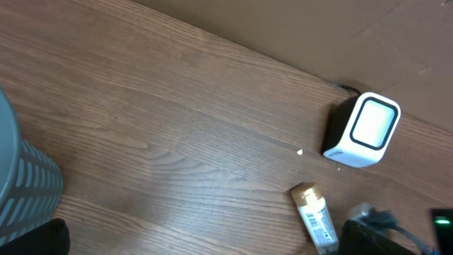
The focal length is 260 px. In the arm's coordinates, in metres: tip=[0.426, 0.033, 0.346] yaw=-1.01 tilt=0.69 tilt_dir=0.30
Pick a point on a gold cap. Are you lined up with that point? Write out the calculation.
Gold cap: pixel (306, 194)
Spot straight below the gripper: (155, 205)
Offset right in the picture ~ 0.255 m
Offset up in the picture ~ 0.021 m
Picture right, in the arm's axes = (cos(yaw), sin(yaw)) = (cos(-1.01), sin(-1.01)) = (0.532, -0.847)
Picture up, in the arm's axes = (-sin(yaw), cos(yaw)) = (0.847, 0.532)
Move = offset right * picture right + offset up * picture up = 0.255 * (0.532, -0.847) + 0.021 * (0.847, 0.532) = (0.153, -0.205) m
Goal = tip + move = (0.426, 0.033) + (0.153, -0.205) = (0.579, -0.172) m
Length of the move = sqrt(0.153**2 + (-0.205)**2) = 0.256 m
Lined up (within 0.02 m)? 0.256 >= 0.02, so no
